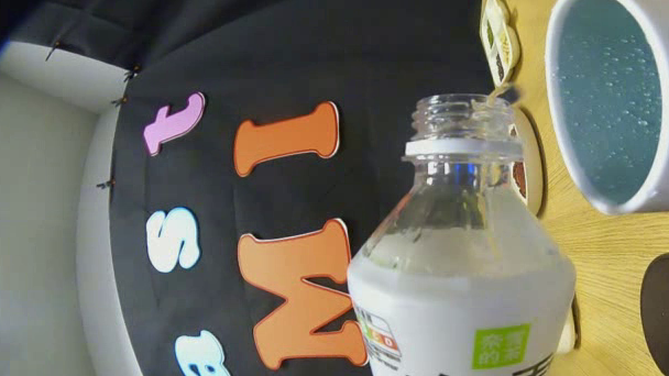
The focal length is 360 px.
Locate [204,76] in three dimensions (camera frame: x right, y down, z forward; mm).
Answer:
(-455, -428, 1081)

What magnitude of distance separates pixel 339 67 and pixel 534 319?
895mm

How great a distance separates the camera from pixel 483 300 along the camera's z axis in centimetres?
6.1

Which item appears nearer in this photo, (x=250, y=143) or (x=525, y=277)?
(x=525, y=277)

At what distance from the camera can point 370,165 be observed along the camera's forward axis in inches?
30.36

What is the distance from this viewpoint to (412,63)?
80.0 cm

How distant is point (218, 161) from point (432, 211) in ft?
3.08

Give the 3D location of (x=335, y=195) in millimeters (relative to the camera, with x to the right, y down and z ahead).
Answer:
(1, 17, 785)

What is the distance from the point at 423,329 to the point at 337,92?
841 mm

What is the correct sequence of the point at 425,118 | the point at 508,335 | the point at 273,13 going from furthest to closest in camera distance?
the point at 273,13 → the point at 425,118 → the point at 508,335

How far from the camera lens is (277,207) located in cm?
83.5

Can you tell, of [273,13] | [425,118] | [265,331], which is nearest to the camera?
[425,118]

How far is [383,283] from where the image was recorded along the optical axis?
72 millimetres

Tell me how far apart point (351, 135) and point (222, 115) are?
420mm

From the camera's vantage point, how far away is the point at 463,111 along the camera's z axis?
3.19 inches

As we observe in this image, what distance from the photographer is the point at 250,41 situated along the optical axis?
102.8 centimetres

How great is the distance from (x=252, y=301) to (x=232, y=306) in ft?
0.23

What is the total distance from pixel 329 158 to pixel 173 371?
88.5 centimetres

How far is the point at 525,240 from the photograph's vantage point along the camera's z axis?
0.231 feet

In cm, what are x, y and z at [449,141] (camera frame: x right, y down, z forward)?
(2.6, -1.3, 8.0)

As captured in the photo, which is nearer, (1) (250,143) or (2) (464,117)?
(2) (464,117)

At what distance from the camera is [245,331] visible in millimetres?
819

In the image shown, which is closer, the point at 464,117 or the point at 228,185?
the point at 464,117
